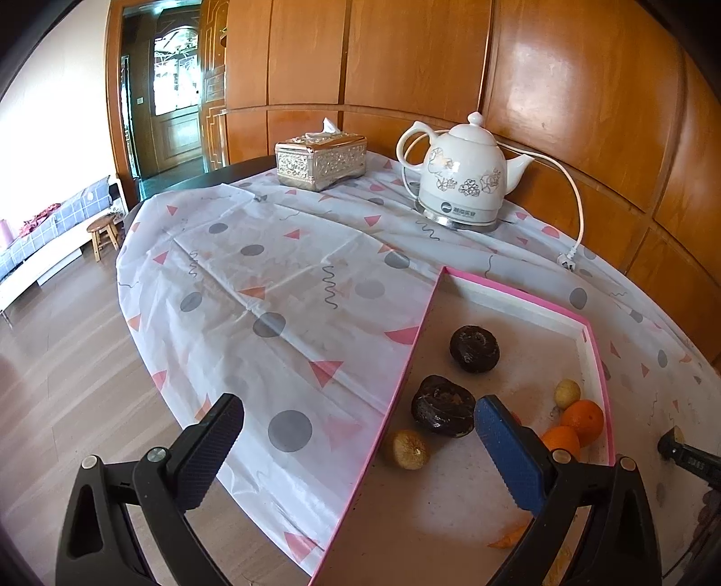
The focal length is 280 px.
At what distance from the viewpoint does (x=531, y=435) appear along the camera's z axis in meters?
0.07

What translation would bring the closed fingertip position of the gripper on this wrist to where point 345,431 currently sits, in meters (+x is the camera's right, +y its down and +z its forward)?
(-0.008, 0.042, 0.040)

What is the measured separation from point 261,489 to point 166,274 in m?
0.28

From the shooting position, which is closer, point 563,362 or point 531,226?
point 563,362

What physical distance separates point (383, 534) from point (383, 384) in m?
0.11

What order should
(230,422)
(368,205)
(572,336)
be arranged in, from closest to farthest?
1. (230,422)
2. (572,336)
3. (368,205)

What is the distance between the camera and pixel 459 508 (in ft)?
0.43

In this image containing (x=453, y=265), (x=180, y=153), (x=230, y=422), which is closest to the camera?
(x=230, y=422)

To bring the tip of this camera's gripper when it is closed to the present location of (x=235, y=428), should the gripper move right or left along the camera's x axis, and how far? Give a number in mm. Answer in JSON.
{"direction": "left", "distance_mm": 49}

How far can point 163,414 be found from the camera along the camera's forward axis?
0.618ft

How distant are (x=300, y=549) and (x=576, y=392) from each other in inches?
9.36

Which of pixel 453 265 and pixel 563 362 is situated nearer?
pixel 563 362

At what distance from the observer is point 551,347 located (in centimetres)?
23.0

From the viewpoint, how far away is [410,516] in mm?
130

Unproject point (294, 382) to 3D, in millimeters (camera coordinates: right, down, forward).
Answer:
(-47, 50, 195)

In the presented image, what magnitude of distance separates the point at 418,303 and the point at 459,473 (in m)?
0.17

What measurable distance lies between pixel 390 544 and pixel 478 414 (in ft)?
0.31

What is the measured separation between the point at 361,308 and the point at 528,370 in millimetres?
167

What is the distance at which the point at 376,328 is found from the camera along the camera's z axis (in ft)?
0.79

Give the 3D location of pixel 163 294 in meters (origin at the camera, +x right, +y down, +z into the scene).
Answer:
(-0.222, -0.023, 0.259)

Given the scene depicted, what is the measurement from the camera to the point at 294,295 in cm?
26.6

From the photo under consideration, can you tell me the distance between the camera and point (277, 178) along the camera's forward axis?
1.768 feet

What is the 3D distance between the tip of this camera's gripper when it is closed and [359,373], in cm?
7.6

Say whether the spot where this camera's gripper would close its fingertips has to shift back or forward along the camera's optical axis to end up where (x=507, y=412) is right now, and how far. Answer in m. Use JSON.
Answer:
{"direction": "back", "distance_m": 0.042}

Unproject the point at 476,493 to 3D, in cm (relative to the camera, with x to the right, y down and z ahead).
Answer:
(7.5, 11.5, 13.8)

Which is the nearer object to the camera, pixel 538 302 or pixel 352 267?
pixel 538 302

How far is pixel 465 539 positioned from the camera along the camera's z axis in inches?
4.58
